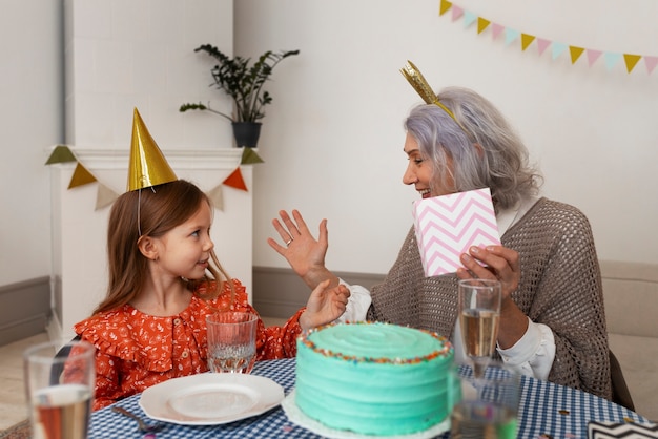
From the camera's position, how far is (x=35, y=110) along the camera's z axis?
149 inches

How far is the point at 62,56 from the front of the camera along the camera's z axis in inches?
156

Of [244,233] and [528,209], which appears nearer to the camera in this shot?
[528,209]

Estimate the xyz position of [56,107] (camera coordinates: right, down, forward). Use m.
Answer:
(-1.56, -0.64, 3.92)

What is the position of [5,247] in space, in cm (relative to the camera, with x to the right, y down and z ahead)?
(-175, 15, 370)

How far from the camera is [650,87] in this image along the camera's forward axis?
3518mm

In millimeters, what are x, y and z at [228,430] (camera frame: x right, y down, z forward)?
(-154, 323, 1049)

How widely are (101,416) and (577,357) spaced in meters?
1.10

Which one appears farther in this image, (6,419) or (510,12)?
(510,12)

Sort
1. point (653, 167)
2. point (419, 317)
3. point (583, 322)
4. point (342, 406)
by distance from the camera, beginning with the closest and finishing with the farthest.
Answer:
point (342, 406)
point (583, 322)
point (419, 317)
point (653, 167)

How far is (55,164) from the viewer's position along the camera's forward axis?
369 centimetres

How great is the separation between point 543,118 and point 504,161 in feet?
6.53

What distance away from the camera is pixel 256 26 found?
4379mm

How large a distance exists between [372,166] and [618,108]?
142 cm

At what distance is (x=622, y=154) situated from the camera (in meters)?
3.60

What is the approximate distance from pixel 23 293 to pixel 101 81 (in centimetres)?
127

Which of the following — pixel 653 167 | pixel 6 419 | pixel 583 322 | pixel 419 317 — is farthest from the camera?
pixel 653 167

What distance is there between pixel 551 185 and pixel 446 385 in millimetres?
2987

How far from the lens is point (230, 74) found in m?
3.97

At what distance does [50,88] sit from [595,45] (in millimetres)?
3005

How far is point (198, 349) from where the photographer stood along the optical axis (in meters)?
1.70

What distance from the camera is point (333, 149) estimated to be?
428 cm
